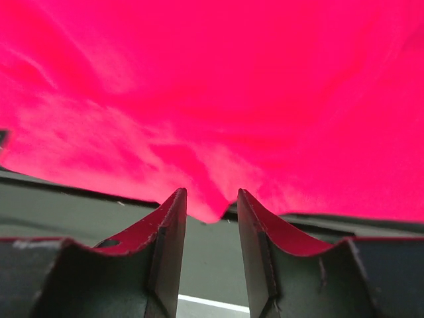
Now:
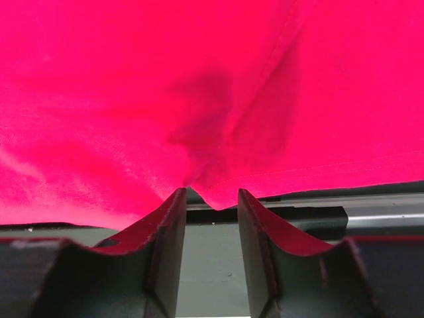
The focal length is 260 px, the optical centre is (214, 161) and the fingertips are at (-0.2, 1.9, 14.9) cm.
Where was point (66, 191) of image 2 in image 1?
[172, 181]
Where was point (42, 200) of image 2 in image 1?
[154, 183]
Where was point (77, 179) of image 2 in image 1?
[181, 173]
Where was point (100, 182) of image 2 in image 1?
[193, 179]
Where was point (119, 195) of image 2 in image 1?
[201, 191]
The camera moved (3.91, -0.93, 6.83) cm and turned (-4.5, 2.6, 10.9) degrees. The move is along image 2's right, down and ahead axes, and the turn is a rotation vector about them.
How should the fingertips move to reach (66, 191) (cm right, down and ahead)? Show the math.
Match in image 1: (172, 181)
Lens distortion: small
Corrected for the turn = (172, 181) rotated by (4.5, -2.6, -10.9) degrees = (163, 169)
Disparity in x = 163 - 66 = 97 px
Pixels from centre = 163 - 214 = -51 px
Depth = (focal length * move right - pixels from centre * move ahead) / disparity = (260 * 3.91 - (-51) * 6.83) / 97 = (1016.6 - (-348.33)) / 97 = 1364.93 / 97 = 14.1 cm
Right of the camera = (x - centre x) * depth / focal length = (66 - 214) * 14.1 / 260 = -8.0 cm
Down from the camera = (y - centre y) * depth / focal length = (191 - 161) * 14.1 / 260 = 1.6 cm
Offset = (right, down, depth) - fingertips = (-8.0, 1.6, 14.1) - (-0.2, 1.9, 14.9) = (-7.8, -0.3, -0.8) cm
Between the fingers? no
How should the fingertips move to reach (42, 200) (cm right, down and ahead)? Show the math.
Match in image 1: (154, 183)
Lens distortion: small
Corrected for the turn = (154, 183) rotated by (4.5, -2.6, -10.9) degrees = (145, 175)
Disparity in x = 145 - 42 = 103 px
Pixels from centre = 145 - 214 = -69 px
Depth = (focal length * move right - pixels from centre * move ahead) / disparity = (260 * 3.91 - (-69) * 6.83) / 103 = (1016.6 - (-471.27)) / 103 = 1487.87 / 103 = 14.4 cm
Right of the camera = (x - centre x) * depth / focal length = (42 - 214) * 14.4 / 260 = -9.5 cm
Down from the camera = (y - centre y) * depth / focal length = (200 - 161) * 14.4 / 260 = 2.2 cm
Offset = (right, down, depth) - fingertips = (-9.5, 2.2, 14.4) - (-0.2, 1.9, 14.9) = (-9.3, 0.3, -0.5) cm
Between the fingers? no
